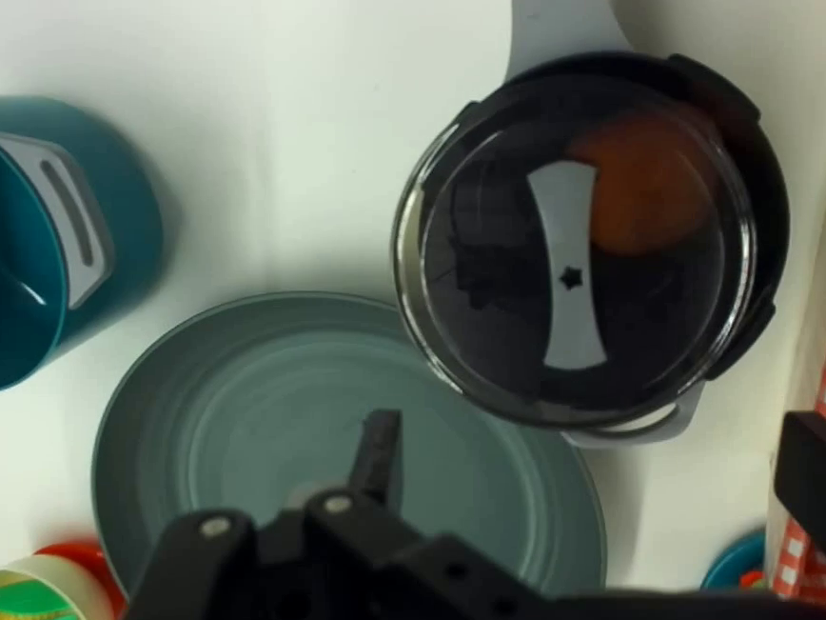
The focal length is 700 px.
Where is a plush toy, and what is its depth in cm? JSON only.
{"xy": [646, 185], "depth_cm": 21.0}
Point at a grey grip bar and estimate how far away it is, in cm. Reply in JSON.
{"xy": [568, 276], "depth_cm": 21.6}
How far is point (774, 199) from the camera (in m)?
0.209
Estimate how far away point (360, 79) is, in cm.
29.3
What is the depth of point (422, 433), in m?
0.346
